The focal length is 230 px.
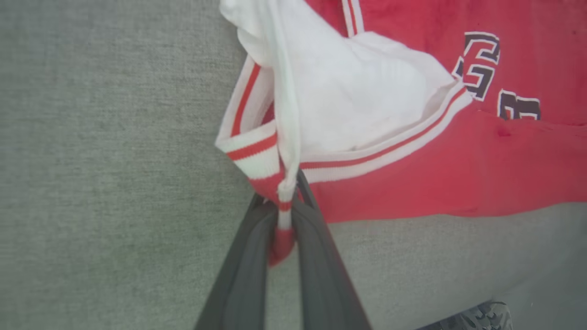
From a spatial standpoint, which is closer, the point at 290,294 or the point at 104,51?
the point at 104,51

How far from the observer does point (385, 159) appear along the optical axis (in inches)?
4.86

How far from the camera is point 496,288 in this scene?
0.208m

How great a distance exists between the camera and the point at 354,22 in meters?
0.136

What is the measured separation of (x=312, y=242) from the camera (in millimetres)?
69

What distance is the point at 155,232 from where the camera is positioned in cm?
11.1

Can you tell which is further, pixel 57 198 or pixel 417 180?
pixel 417 180

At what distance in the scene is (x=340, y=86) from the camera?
10.4 cm

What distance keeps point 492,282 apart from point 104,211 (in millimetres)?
310

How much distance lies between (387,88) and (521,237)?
229 millimetres

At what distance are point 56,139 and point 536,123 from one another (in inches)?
13.34

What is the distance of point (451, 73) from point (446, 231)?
0.118 metres

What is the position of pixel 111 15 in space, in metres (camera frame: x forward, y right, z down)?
(0.107, -0.089, -0.070)

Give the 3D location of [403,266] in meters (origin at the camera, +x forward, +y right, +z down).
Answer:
(0.162, 0.082, 0.080)

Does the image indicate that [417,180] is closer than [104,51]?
No

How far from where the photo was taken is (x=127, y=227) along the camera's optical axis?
107 mm

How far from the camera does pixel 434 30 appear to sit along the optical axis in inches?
6.11

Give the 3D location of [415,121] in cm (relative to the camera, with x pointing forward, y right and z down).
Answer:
(12.8, 7.0, -2.0)

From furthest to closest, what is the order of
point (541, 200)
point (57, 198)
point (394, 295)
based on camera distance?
point (541, 200) → point (394, 295) → point (57, 198)

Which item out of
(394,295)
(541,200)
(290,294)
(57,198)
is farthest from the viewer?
(541,200)

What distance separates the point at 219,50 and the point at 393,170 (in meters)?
0.119

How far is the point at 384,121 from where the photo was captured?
0.397 feet

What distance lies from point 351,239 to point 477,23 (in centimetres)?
19.5
